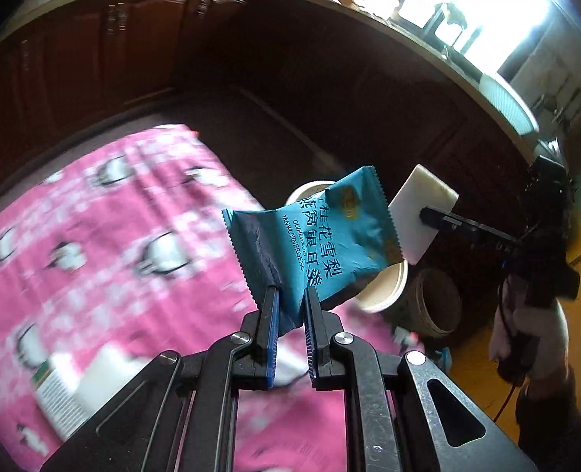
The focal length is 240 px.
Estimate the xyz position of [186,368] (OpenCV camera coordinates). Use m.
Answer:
(-0.034, 0.044, 0.064)

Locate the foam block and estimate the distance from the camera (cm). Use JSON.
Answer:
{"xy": [407, 209], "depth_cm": 21.0}

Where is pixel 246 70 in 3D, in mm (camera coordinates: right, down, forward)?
(-272, -1041, 1199)

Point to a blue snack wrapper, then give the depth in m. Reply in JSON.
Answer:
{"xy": [324, 244], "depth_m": 0.121}

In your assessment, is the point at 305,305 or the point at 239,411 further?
the point at 239,411

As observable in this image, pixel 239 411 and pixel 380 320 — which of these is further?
pixel 380 320

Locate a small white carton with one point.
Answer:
(76, 389)

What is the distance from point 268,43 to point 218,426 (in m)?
1.49

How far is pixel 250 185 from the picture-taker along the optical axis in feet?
3.29

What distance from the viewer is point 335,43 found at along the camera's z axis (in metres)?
0.79

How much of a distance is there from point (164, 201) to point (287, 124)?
1.21 m

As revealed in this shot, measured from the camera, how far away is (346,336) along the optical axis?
0.08m

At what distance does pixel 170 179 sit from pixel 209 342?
18.3cm

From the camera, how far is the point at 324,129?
1113 mm

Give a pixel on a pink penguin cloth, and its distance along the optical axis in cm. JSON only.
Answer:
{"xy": [102, 248], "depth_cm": 18.1}

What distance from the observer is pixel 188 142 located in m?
0.29

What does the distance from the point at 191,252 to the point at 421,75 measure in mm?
975

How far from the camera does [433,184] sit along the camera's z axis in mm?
196

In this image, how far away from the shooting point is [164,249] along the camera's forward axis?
0.20m

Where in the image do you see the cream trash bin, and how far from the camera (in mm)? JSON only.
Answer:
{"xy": [385, 290], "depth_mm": 434}

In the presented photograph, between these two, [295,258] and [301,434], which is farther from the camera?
[301,434]

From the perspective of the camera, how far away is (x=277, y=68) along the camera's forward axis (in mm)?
1076
